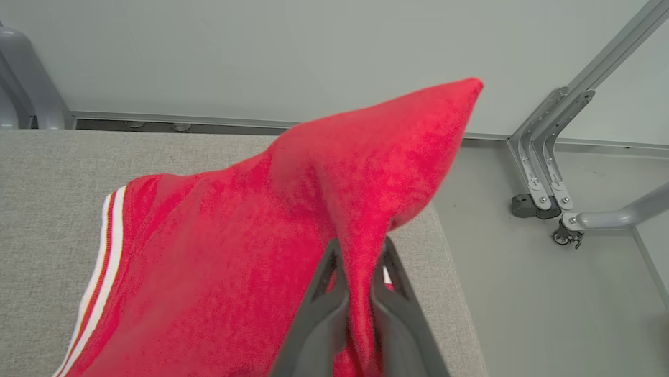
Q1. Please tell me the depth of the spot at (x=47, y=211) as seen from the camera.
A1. Approximately 10 in.

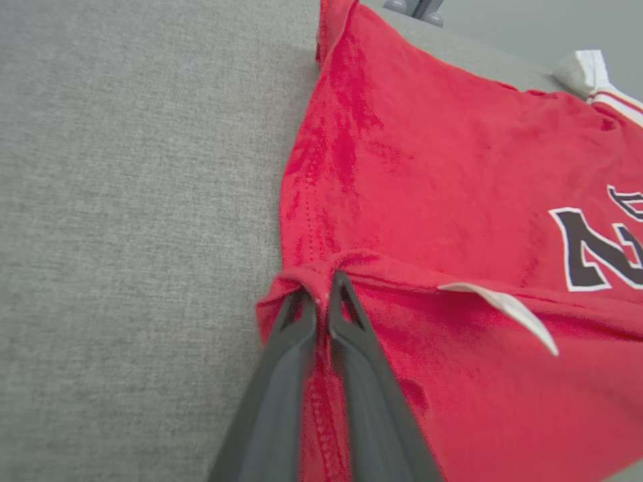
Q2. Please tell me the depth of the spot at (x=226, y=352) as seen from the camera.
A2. Approximately 4 in.

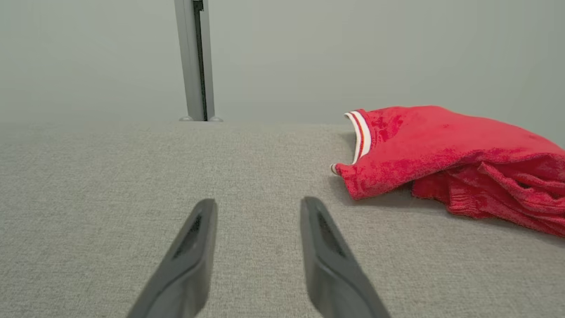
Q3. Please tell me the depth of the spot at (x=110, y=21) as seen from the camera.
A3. Approximately 27 in.

